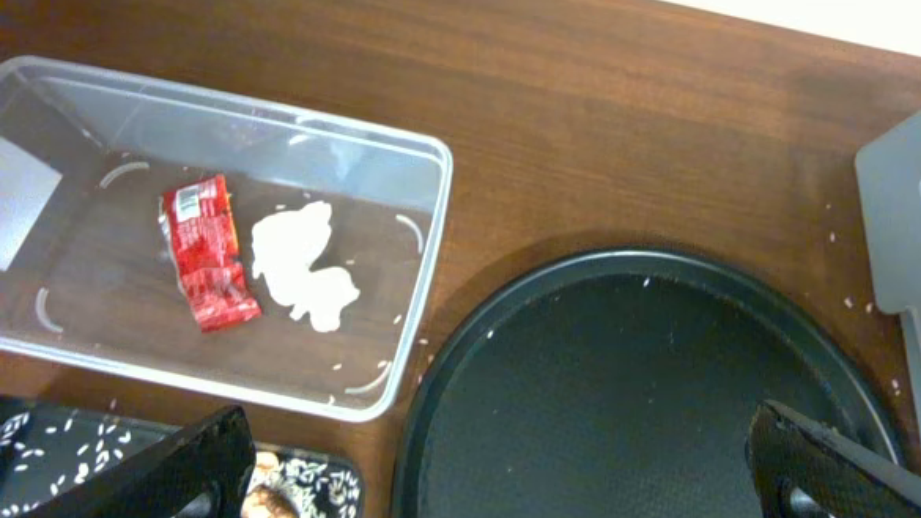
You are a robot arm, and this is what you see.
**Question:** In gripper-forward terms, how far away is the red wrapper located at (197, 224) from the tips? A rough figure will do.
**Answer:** ~29 cm.

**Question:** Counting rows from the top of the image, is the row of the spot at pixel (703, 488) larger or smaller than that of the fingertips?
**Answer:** Larger.

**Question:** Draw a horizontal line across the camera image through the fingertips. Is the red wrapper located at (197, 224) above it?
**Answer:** Yes.

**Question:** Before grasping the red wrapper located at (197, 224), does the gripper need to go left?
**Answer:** Yes.

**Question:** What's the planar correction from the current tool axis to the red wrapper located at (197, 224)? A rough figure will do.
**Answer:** Left: 24 cm; down: 8 cm.

